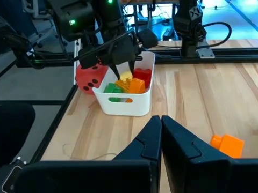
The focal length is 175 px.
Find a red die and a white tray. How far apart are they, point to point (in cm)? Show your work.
Red die: at (88, 77), depth ≈ 47.2 cm
White tray: at (123, 102), depth ≈ 42.0 cm
Offset across the image ≈ 12.1 cm
Depth offset = 47.2 - 42.0 = 5.2 cm
Straight-line distance = sqrt(offset across the image^2 + depth offset^2) = sqrt(12.1^2 + 5.2^2) = 13.2 cm
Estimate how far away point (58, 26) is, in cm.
31.3
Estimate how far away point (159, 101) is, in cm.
48.0
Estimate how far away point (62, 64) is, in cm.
64.7
